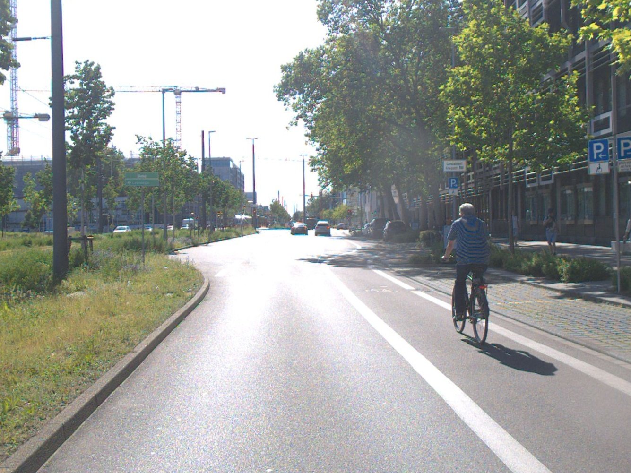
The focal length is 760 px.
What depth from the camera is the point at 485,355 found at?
8.98 m

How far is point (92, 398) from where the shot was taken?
6.24 metres

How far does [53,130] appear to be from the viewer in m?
18.4

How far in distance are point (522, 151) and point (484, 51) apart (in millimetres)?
3127

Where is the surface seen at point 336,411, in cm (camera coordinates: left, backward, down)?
(-17, -625, 136)

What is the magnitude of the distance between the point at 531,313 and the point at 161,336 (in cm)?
667

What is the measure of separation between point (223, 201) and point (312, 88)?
32.8 metres

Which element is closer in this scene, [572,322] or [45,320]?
[45,320]

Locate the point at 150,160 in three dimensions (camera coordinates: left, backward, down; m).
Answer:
(8.50, -38.89, -3.73)

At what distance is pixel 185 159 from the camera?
46653mm

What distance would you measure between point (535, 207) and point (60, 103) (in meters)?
33.7

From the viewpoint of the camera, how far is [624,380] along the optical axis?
7665mm

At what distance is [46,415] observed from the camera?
5.77 metres

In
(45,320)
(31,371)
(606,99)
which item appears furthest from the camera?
(606,99)

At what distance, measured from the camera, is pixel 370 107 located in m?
44.5

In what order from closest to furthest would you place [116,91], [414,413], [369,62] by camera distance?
1. [414,413]
2. [116,91]
3. [369,62]

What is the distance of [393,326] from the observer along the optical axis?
1173cm

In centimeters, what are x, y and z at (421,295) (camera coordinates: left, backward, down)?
(-238, -1733, 126)

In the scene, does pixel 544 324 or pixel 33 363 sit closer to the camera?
pixel 33 363

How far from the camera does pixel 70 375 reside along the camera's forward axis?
729 cm

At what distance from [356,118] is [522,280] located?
82.2 feet

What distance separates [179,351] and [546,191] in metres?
37.3

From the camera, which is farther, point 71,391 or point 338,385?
point 338,385
